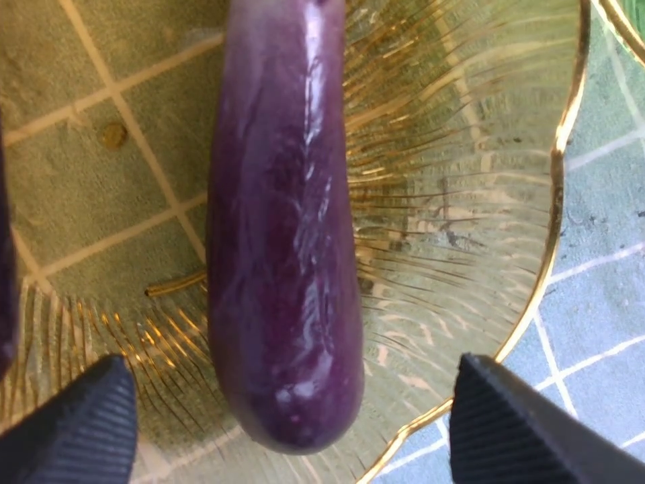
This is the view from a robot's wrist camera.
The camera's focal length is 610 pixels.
**Question:** dist the point at 480,358 to the point at 392,368 (cm)? Tell me briefly.
**Answer:** Roughly 8.0cm in a straight line.

**Question:** How far away from the viewer does the point at 480,358 sit (cm)? Answer in a sentence.
**Answer:** That's 11.5cm.

**Question:** Determine whether the point at 607,313 is positioned at a distance of less than 49cm from the camera.
**Answer:** yes

**Question:** How far is it from the point at 607,313 over to the point at 407,171 (cm)? Tell me briefly.
**Answer:** About 9.7cm.

**Question:** The point at 138,273 and the point at 109,129: distance (cm)? Tell me briefly.
**Answer:** Somewhere around 4.4cm.

**Question:** distance camera the point at 407,171
Report lengths in cm. Answer in a sentence.
**Answer:** The depth is 18.9cm.

